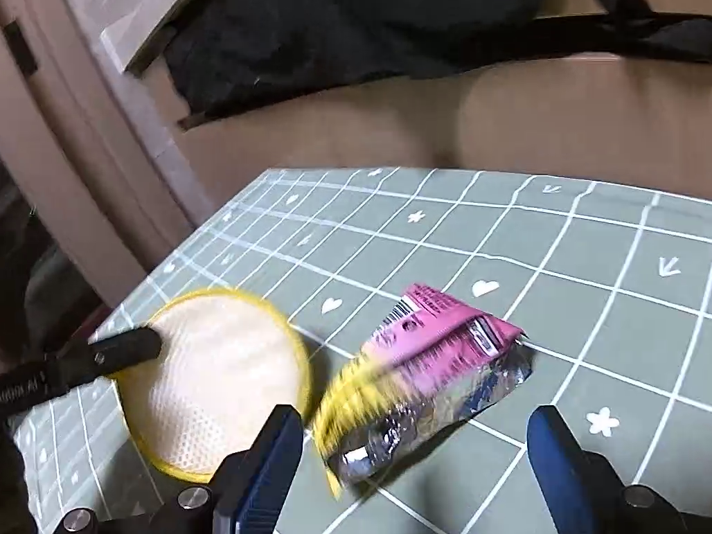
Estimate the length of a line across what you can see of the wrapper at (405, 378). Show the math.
Real size ~ 9.6 cm
Edge pixels: (315, 445), (493, 315)
Size in the image = sqrt((493 - 315)**2 + (445 - 315)**2) = 220 px
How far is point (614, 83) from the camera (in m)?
0.22
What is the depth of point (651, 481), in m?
0.14
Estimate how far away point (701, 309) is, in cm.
17.8
